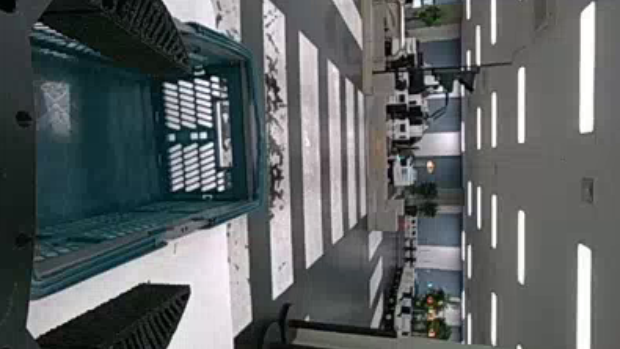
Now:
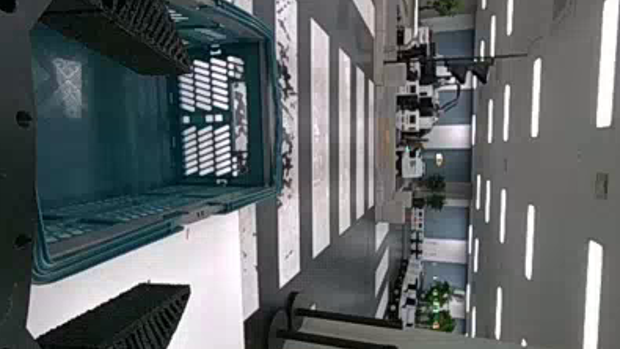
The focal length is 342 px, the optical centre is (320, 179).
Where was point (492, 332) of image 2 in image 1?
[488, 338]
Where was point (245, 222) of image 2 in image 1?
[237, 234]
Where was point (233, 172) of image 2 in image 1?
[218, 187]
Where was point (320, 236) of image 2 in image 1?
[313, 247]
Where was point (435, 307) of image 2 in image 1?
[431, 315]
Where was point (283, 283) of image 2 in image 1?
[276, 295]
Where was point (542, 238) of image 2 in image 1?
[533, 242]
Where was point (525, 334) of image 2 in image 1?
[520, 340]
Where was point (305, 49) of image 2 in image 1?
[294, 61]
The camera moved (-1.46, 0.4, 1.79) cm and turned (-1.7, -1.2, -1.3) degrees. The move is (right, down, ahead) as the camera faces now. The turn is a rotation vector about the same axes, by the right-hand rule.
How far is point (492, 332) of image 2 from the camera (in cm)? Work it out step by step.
In image 1: (488, 338)
Lens distortion: small
Without the rotation = (488, 338) rotated by (1.7, 1.2, 1.3) degrees = (491, 331)
Parallax in x = 491 − 492 = -1 px, too small to triangulate
Depth by eye ≈ 824.2 cm
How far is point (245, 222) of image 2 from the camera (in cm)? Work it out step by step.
In image 1: (237, 234)
Lens distortion: small
Without the rotation = (237, 234) rotated by (1.7, 1.2, 1.3) degrees = (244, 222)
Parallax in x = 244 − 245 = -1 px, too small to triangulate
Depth by eye ≈ 210.8 cm
